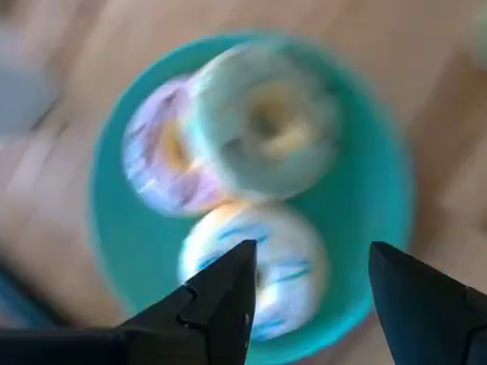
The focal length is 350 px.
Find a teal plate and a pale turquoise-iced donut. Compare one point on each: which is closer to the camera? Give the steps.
Teal plate: pixel (356, 206), depth ≈ 21.1 cm
Pale turquoise-iced donut: pixel (261, 115), depth ≈ 18.3 cm
Comparison: 18.3 < 21.1
Answer: pale turquoise-iced donut
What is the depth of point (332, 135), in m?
0.20
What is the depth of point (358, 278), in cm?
20.5
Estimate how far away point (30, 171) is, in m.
0.27
